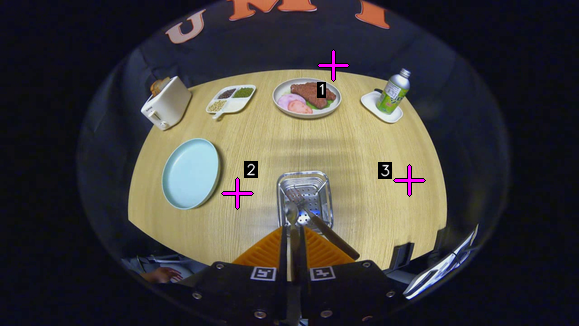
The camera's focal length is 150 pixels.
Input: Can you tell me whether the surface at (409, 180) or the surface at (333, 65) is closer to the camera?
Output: the surface at (409, 180)
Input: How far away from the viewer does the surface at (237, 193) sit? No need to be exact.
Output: roughly 31 cm
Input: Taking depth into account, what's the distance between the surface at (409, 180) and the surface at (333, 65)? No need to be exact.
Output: roughly 59 cm
